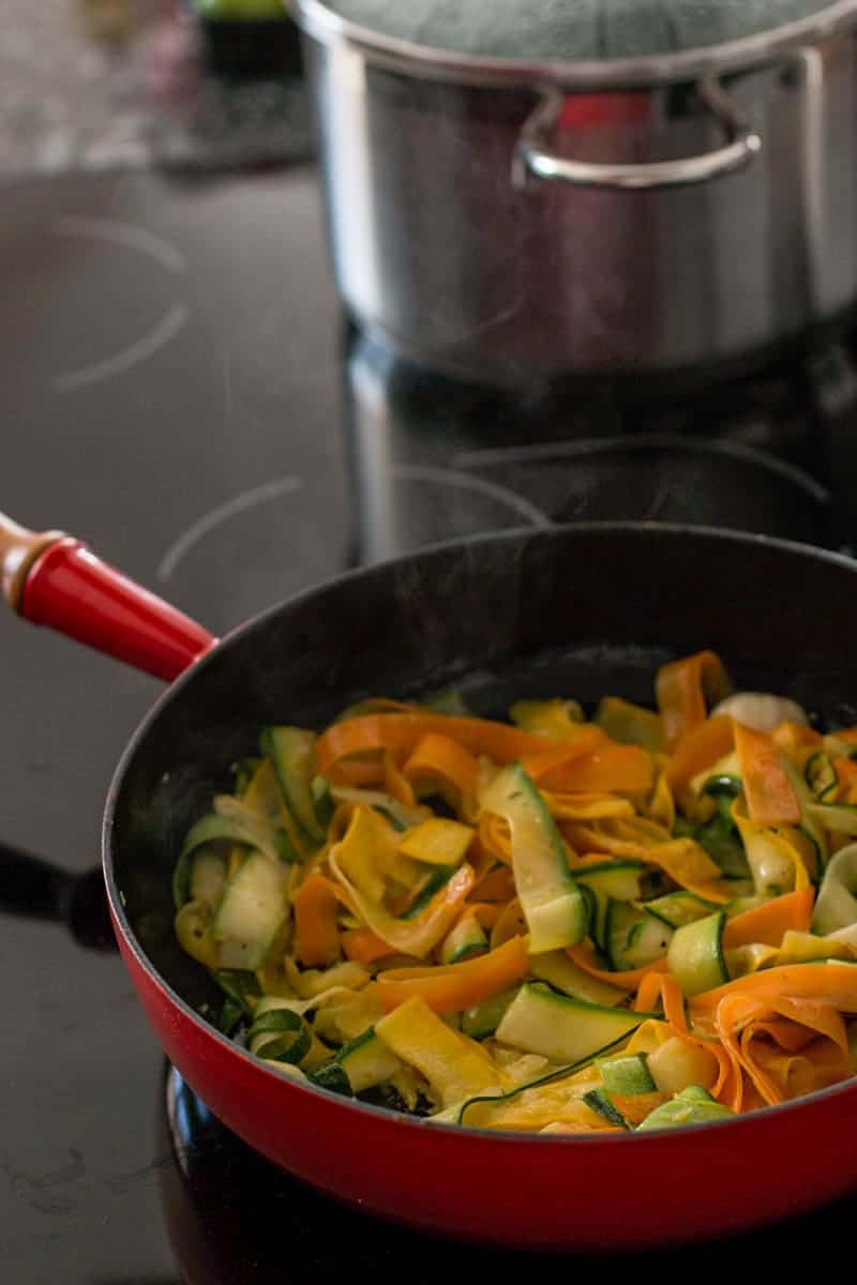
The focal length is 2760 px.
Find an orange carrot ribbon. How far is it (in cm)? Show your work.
Location: (456, 979)
Endpoints: (378, 997), (528, 964)
Apparent size = √((528 − 378)² + (997 − 964)²) = 154 px
Physical size ≈ 5.6 cm
Distance from the camera = focal length × physical size ÷ apparent size = 2760 × 5.6 ÷ 154 = 100.4 cm
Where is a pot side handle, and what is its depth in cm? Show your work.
Location: (646, 169)
Endpoints: (517, 154), (760, 144)
Apparent size = √((760 − 517)² + (154 − 144)²) = 243 px
Physical size ≈ 10.4 cm
Distance from the camera = focal length × physical size ÷ apparent size = 2760 × 10.4 ÷ 243 = 118.1 cm
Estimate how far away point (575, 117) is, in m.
1.20
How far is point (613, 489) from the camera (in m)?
1.28
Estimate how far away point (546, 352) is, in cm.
127.5
